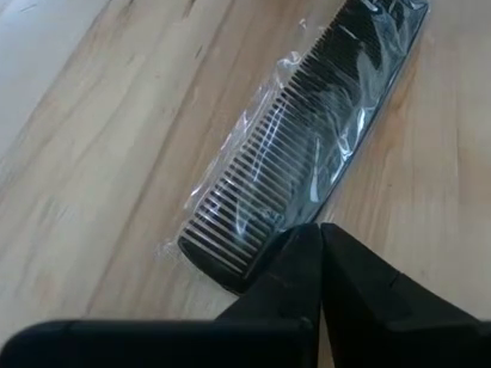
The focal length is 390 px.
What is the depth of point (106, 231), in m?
0.12
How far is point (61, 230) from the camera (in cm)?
11.9
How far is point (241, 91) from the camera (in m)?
0.14
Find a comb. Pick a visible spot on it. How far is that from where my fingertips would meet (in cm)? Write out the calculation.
Where the fingertips would meet: at (325, 242), depth ~ 11.0 cm
Comb: at (271, 186), depth ~ 10.9 cm
Ahead = object depth - fingertip depth = 10.9 - 11.0 = -0.1 cm
Right of the fingertips ~ -1.5 cm
Down from the fingertips ~ -1.6 cm
Straight-line distance = sqrt(ahead**2 + right**2 + down**2) = sqrt((-0.1)**2 + (-1.5)**2 + (-1.6)**2) = 2.2 cm
